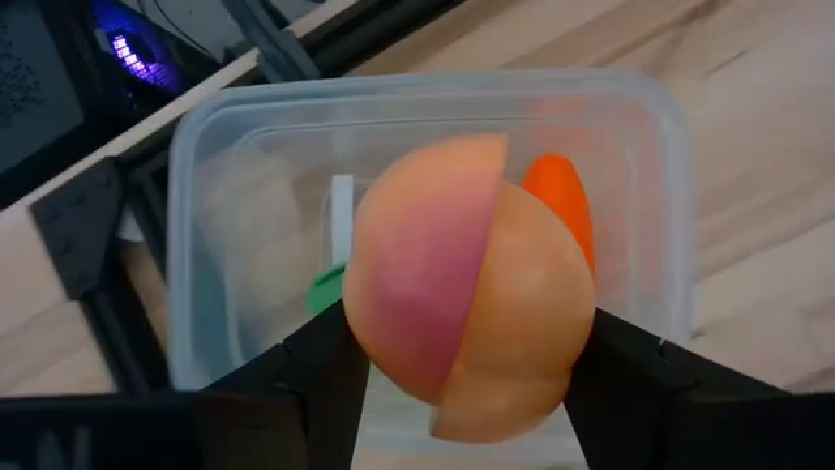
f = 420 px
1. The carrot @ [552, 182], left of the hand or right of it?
right
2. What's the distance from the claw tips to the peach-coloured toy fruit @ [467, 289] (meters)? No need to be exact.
approximately 0.04m
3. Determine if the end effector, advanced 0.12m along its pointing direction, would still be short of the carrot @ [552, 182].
no
